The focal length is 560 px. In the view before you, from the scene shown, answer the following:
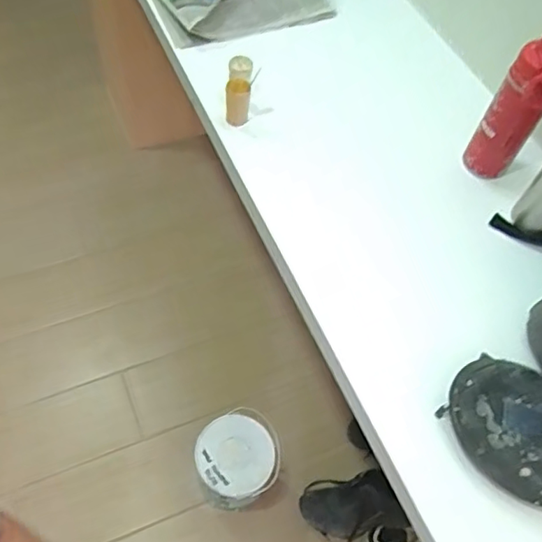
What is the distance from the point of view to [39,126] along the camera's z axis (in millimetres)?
1943

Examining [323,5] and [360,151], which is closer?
[323,5]

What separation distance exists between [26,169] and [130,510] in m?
1.168

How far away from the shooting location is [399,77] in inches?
47.97

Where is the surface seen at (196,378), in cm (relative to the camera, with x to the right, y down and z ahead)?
(-20.2, 29.3, 149.0)

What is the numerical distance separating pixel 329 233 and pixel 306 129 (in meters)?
0.287

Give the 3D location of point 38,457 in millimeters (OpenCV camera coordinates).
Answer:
(-565, 453, 1314)

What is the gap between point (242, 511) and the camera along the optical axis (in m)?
1.291

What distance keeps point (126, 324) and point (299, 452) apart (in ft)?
1.937

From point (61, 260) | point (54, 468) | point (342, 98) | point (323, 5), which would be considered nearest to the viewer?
point (323, 5)

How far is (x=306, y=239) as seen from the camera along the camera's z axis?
4.574 feet

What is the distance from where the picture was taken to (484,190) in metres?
1.335

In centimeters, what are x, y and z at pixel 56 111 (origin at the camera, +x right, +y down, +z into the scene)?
(-77.3, -57.4, 199.1)

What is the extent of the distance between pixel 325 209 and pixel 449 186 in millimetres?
303

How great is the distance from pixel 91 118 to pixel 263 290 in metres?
0.949

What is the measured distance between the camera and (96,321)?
5.067ft

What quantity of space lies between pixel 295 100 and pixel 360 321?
1.933 ft

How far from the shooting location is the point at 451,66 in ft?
4.054

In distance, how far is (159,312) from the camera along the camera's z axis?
5.178ft

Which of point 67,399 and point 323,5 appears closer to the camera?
point 323,5

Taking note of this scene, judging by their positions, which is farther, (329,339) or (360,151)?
(329,339)

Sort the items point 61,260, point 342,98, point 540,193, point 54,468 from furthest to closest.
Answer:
1. point 61,260
2. point 54,468
3. point 342,98
4. point 540,193

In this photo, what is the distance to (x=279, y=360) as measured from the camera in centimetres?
148.3
